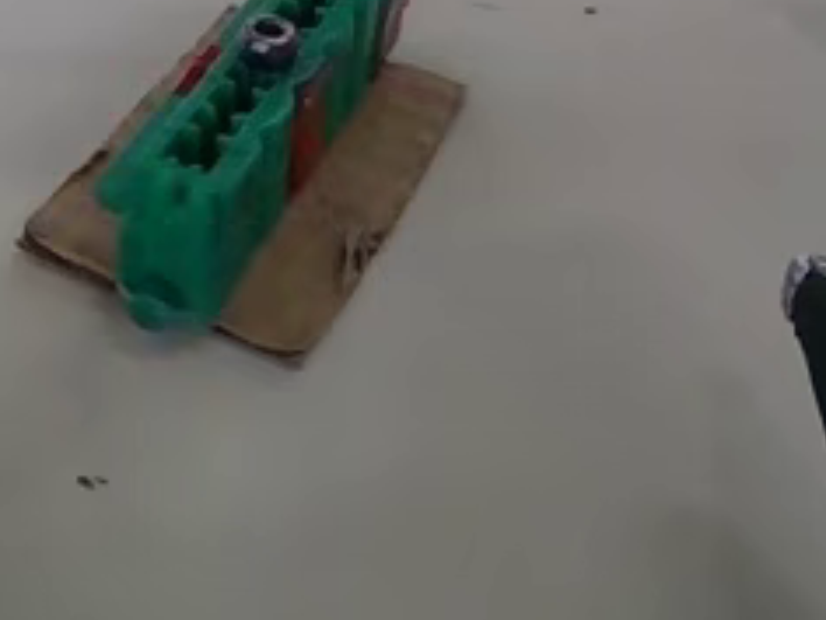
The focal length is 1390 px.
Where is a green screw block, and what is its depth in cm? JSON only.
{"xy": [208, 173], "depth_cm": 11.5}
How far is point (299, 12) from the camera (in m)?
0.13
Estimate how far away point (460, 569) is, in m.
0.10
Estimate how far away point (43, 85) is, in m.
0.14
